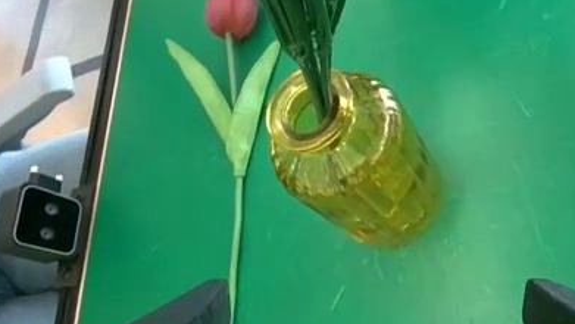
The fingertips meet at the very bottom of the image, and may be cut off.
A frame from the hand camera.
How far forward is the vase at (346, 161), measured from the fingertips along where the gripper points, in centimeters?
8.5 centimeters along the approach axis.

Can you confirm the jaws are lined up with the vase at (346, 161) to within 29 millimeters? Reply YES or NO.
YES

